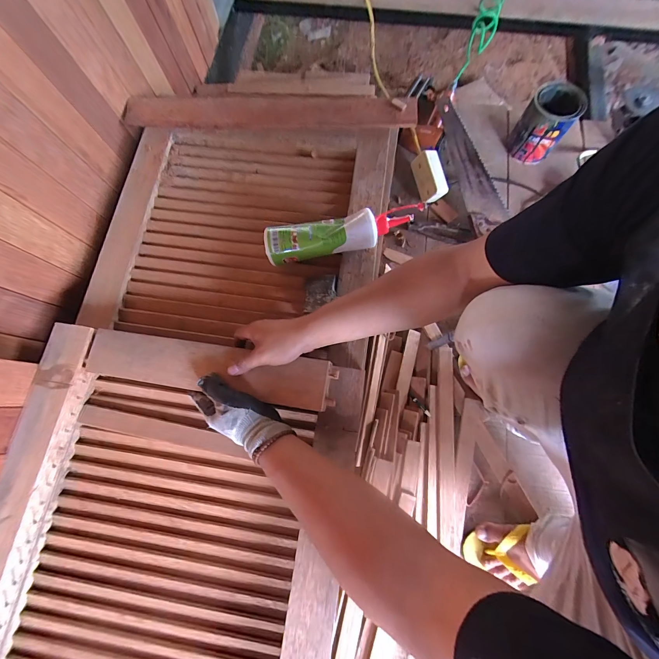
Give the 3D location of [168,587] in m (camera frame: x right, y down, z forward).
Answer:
(-0.231, 0.371, 0.426)

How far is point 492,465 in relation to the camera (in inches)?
23.27

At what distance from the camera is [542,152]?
0.72 m

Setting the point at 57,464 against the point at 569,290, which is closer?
the point at 569,290

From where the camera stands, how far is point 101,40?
0.55m

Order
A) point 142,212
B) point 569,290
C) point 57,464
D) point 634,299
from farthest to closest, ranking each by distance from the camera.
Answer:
point 142,212, point 57,464, point 569,290, point 634,299

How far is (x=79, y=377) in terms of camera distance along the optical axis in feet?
1.54

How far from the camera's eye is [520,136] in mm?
720

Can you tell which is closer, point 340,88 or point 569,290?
point 569,290

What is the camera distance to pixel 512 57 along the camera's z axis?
1.92m

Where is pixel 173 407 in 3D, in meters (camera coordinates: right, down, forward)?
(-0.256, 0.128, 0.487)

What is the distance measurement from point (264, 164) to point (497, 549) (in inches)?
33.19

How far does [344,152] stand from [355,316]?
0.38m

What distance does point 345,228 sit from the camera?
0.47 meters

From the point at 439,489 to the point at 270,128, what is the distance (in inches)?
30.62

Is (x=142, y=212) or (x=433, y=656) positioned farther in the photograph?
(x=142, y=212)

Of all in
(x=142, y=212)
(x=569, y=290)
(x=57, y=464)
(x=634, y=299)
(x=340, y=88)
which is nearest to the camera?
(x=634, y=299)

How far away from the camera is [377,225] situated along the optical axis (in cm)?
47.8

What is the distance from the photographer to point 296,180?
0.58 meters

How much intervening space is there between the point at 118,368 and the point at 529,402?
54.1 cm

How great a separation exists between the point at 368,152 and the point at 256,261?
30.4cm

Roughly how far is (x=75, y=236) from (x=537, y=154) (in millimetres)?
1033

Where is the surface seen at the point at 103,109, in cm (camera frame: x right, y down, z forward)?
(-43.2, -42.0, 56.7)
